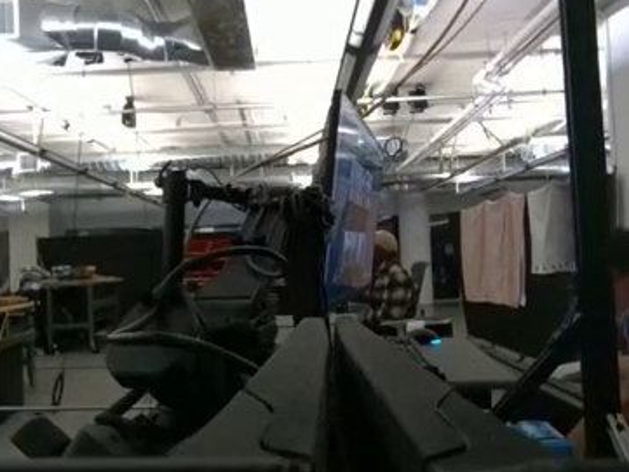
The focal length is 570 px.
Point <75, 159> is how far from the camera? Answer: 207.3 inches
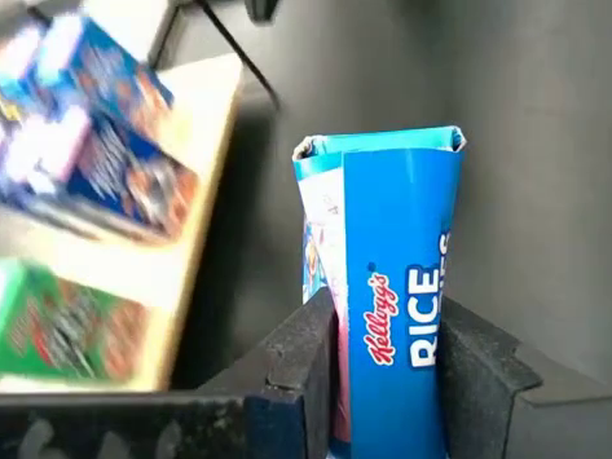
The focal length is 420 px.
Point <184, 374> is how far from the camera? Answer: 15.9 inches
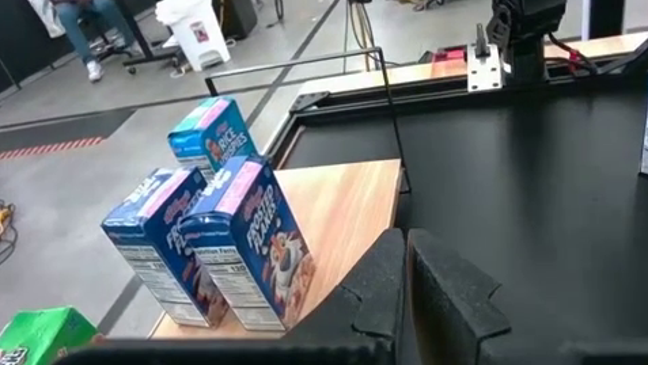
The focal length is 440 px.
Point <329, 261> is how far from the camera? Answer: 15.7 inches
